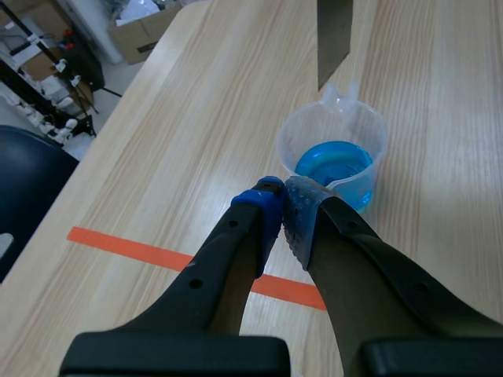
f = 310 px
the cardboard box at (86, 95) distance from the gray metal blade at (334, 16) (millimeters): 2062
